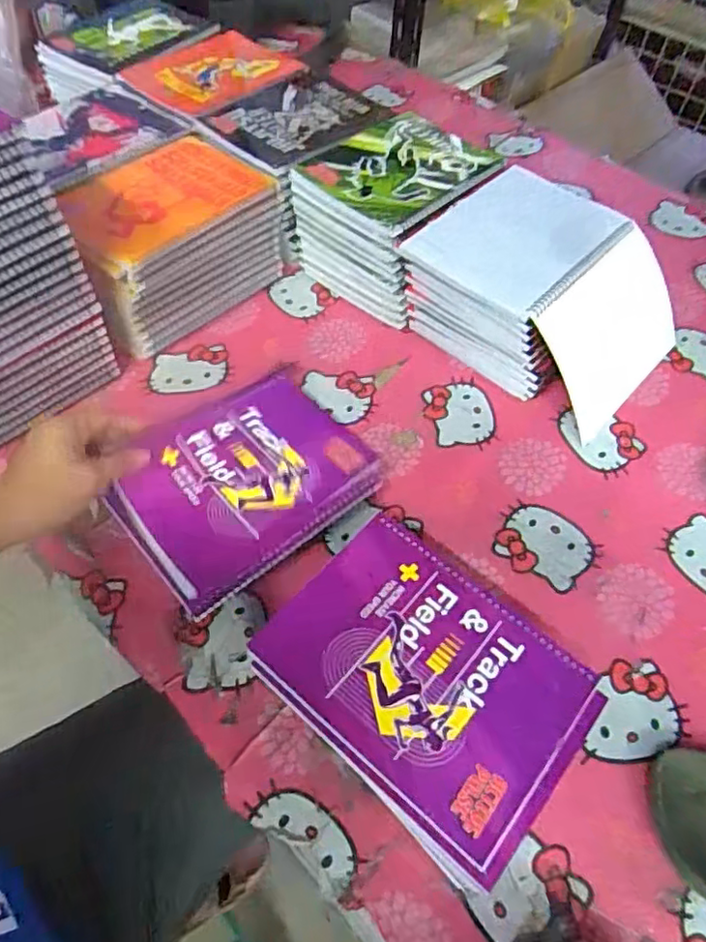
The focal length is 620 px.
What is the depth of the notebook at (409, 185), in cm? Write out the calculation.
Opposite edges: (291, 181), (502, 159)
Physical size ~ 23.5 cm
Size in the image = sqrt((502 - 291)**2 + (181 - 159)**2) = 212 px
Depth = focal length * physical size / size in the image = 620 * 23.5 / 212 = 68.7 cm
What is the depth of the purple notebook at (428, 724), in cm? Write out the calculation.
Opposite edges: (324, 566), (549, 798)
Physical size ~ 22.2 cm
Size in the image = sqrt((549 - 324)**2 + (798 - 566)**2) = 323 px
Depth = focal length * physical size / size in the image = 620 * 22.2 / 323 = 42.6 cm
